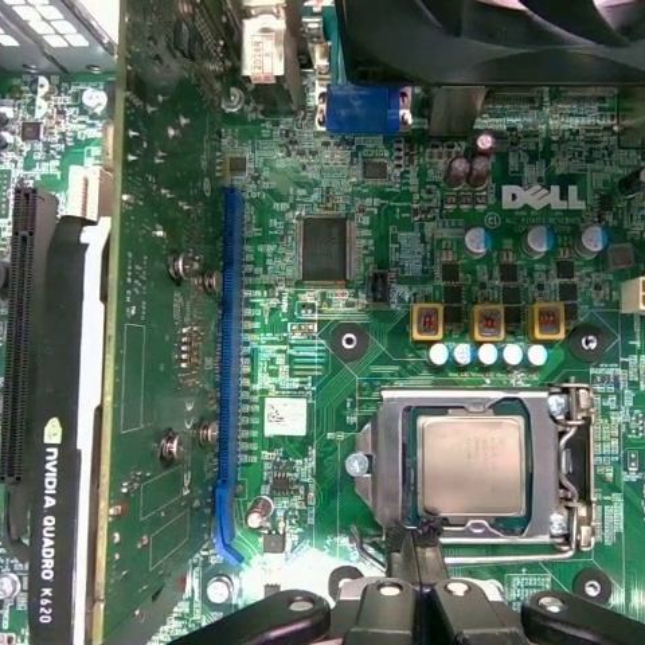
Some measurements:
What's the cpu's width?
3.1 centimeters
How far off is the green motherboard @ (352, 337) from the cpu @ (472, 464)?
5.3 centimeters
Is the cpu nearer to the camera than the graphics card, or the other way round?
the graphics card
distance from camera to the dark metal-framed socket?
16.2 centimeters
